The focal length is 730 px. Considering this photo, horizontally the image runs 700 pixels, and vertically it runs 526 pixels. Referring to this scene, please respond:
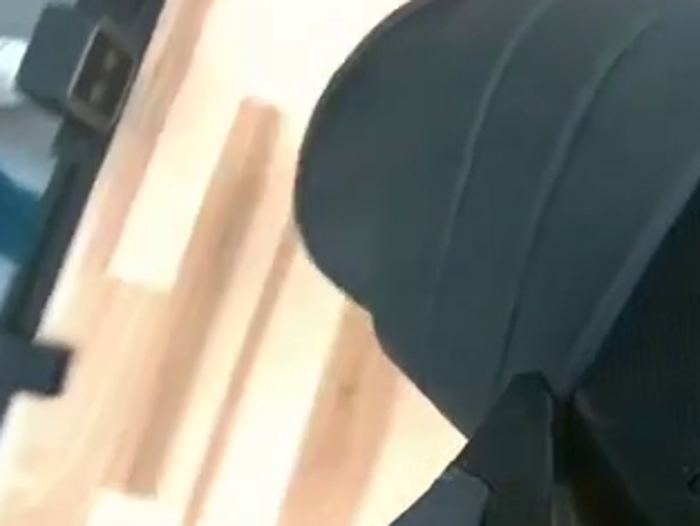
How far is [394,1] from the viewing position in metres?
0.415

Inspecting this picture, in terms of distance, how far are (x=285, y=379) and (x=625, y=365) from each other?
0.928 ft

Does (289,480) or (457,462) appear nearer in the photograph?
(457,462)

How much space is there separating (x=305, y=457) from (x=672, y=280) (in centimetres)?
29.0

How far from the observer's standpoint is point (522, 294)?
0.398 feet

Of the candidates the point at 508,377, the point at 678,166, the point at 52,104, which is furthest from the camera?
the point at 52,104

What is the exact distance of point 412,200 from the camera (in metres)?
0.161

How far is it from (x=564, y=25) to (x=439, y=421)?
0.281 meters

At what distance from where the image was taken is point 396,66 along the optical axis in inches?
7.02

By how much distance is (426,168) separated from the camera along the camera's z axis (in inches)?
6.21

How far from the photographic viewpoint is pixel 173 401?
0.394m

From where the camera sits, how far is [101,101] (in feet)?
1.281

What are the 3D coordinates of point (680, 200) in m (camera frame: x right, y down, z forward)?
(0.048, -0.009, 0.099)

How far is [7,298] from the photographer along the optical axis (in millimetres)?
406

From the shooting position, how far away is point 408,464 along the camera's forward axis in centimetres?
38.2

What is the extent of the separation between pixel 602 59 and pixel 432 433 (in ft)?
0.951

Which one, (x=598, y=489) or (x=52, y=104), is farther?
(x=52, y=104)

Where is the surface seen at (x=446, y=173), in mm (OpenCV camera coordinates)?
(20, -19, 151)

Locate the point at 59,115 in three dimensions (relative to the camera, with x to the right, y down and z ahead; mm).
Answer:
(-138, -71, 387)

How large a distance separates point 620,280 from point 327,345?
0.297 metres

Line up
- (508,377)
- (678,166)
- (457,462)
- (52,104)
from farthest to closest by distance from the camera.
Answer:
(52,104)
(508,377)
(678,166)
(457,462)

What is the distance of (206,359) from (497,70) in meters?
0.286

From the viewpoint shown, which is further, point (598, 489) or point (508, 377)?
point (508, 377)
